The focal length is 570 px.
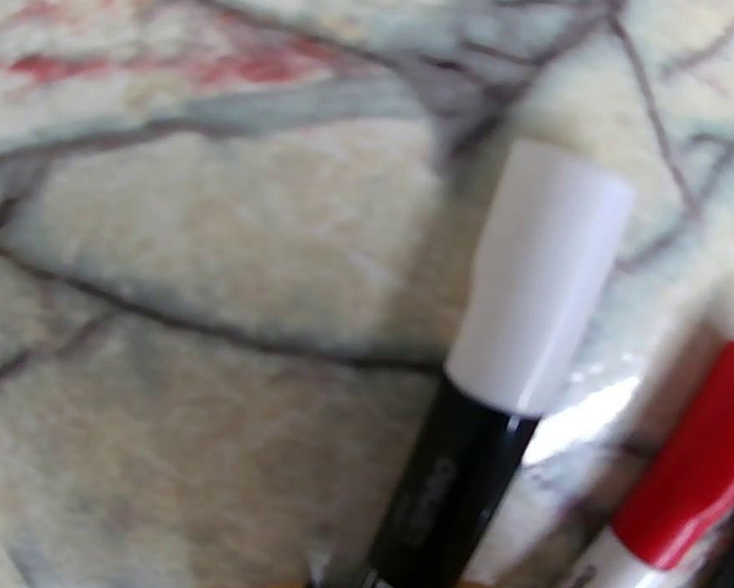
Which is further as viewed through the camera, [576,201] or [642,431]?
[642,431]

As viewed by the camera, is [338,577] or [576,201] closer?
[576,201]

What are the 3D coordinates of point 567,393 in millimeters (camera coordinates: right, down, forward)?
(30, 15, 81)

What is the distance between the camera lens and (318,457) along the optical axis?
0.265 feet

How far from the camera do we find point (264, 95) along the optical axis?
0.067 metres

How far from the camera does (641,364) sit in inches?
3.18

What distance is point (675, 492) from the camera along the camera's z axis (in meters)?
0.075

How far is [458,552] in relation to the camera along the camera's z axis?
7.2 cm

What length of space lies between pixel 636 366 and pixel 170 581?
0.087m

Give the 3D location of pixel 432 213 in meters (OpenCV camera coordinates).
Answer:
(0.008, -0.010, 0.073)

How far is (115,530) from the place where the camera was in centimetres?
8.2

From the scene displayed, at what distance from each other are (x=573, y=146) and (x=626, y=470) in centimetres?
5.5

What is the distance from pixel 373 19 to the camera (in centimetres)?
6.6

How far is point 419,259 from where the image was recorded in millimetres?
74

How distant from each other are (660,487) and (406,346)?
0.157 ft

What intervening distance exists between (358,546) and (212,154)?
0.064m

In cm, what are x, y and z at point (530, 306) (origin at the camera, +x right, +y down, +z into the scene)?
(1.9, 0.1, 6.4)

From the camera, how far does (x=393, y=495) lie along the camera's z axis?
76 mm
